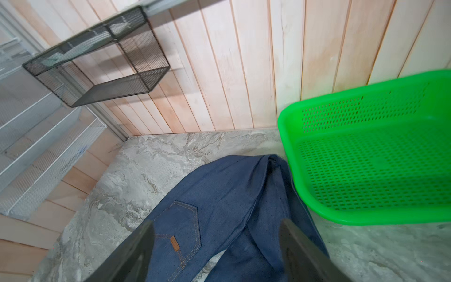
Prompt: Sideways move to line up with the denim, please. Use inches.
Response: Should be 1.1 inches right.

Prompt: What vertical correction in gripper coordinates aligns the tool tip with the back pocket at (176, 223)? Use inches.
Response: It's 9.2 inches down.

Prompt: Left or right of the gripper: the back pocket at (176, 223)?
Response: Confirmed: left.

